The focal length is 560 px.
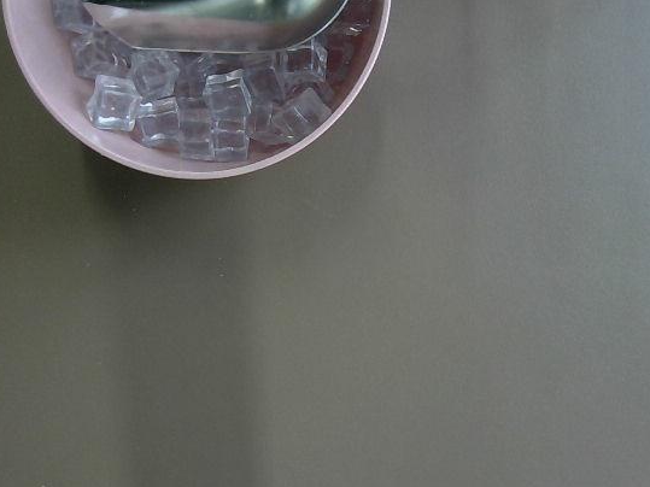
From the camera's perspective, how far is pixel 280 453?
0.391 meters

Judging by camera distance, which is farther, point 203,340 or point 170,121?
point 203,340

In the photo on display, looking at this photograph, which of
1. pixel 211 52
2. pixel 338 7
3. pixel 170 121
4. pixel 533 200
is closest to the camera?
pixel 338 7

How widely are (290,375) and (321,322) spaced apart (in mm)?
43

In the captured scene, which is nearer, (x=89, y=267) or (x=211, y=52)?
(x=211, y=52)

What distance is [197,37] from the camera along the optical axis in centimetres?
30.7

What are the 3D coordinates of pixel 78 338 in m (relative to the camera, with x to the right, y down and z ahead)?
(-0.171, 0.066, 0.390)

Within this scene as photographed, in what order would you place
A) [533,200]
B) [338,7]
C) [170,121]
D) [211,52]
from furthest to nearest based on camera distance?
[533,200], [170,121], [211,52], [338,7]

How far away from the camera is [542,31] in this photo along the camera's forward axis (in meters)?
0.384

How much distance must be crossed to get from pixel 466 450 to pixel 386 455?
56 mm

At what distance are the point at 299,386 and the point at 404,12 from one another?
0.269 m

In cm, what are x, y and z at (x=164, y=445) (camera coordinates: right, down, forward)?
(-11.2, 14.2, 39.2)

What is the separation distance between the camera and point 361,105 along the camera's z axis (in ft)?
1.267

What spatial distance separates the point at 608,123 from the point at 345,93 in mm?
204

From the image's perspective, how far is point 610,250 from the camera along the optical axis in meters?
0.386

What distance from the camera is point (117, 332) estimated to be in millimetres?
390

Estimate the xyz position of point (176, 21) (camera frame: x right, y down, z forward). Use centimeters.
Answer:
(-8.0, -12.0, 30.2)

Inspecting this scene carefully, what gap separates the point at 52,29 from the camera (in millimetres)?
321

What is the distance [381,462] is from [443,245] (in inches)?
6.24

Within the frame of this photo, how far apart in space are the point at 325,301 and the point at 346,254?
3.6 centimetres

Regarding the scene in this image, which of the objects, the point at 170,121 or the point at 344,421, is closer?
the point at 170,121

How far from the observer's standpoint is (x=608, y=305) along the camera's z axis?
387 mm

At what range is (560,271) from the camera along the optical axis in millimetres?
387
